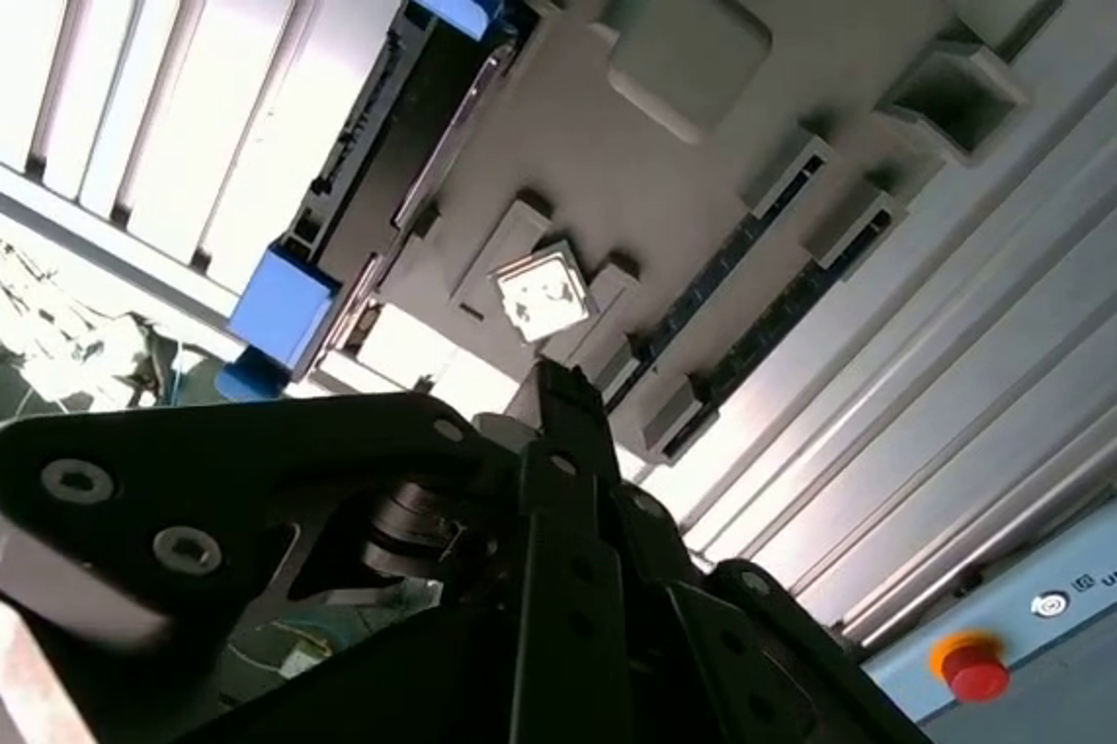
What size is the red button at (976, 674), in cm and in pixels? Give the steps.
Real size ≈ 2.9 cm
Endpoints: (963, 648), (988, 699)
Apparent size = √((988 - 963)² + (699 - 648)²) = 57 px
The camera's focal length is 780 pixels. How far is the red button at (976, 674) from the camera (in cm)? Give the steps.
Depth = focal length · real size / apparent size = 780 · 2.9 / 57 = 39.7 cm
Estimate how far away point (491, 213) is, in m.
0.331
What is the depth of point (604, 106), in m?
0.307
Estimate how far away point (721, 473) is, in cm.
40.4
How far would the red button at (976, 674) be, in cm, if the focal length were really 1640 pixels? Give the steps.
Depth = focal length · real size / apparent size = 1640 · 2.9 / 57 = 83.4 cm
